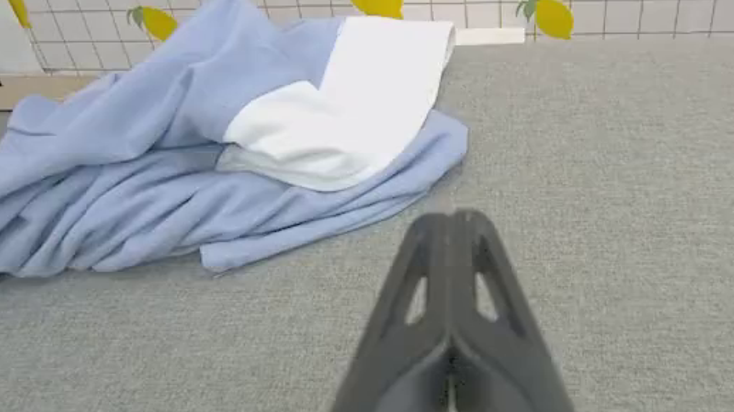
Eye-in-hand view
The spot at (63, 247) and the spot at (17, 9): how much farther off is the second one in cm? 76.8
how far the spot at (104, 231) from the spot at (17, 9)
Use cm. 93.3
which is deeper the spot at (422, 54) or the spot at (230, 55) spot at (422, 54)
